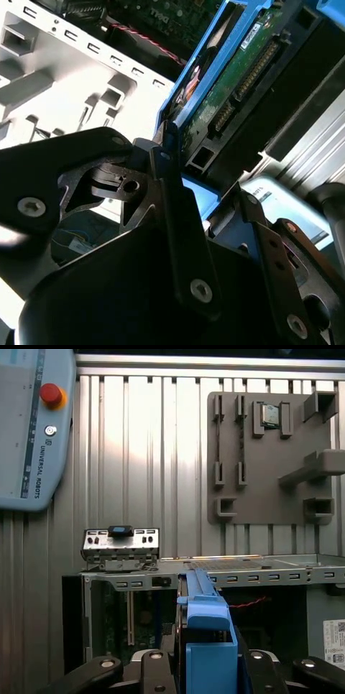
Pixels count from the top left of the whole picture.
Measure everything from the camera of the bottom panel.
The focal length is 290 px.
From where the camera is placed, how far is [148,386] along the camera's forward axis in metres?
0.473

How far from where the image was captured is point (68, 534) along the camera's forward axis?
0.462 meters

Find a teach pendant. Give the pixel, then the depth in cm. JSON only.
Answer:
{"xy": [4, 421], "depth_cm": 44.0}

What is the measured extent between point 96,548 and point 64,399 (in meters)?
0.253

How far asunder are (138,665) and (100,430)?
429 mm

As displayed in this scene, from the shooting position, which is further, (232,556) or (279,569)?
(232,556)

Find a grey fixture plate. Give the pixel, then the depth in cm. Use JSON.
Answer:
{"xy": [270, 457], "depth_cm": 46.2}

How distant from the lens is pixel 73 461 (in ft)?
1.531

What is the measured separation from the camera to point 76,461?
0.468 metres

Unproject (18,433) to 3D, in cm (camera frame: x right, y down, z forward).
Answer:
(-23.3, -13.3, 43.8)

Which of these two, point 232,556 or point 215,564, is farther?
point 232,556

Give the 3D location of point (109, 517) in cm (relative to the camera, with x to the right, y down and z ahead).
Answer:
(-10.1, -0.6, 46.3)

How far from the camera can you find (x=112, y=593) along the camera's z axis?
438 mm

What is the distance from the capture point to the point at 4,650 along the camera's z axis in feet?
1.491

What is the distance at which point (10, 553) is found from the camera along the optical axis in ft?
1.509

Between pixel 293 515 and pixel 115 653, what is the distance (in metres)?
0.358

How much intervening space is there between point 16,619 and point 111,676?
1.434ft

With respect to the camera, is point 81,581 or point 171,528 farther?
point 171,528

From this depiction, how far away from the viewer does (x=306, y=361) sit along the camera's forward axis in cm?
47.6
